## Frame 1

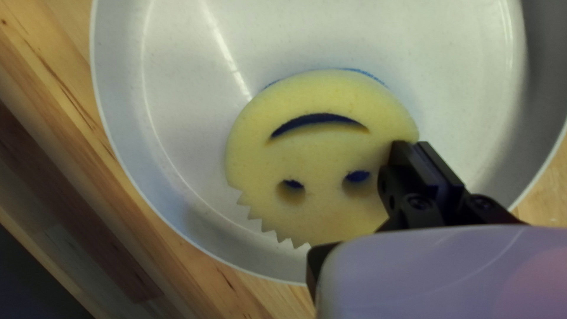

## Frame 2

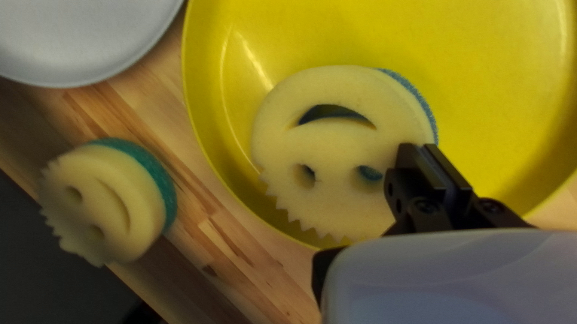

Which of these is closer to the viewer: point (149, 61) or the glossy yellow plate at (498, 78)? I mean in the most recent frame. glossy yellow plate at (498, 78)
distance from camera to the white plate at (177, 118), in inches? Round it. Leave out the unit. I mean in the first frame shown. 8
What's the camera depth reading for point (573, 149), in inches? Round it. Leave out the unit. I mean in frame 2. 7
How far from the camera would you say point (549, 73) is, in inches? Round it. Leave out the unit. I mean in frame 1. 6
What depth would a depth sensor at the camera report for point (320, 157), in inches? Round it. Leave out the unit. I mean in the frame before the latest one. 6
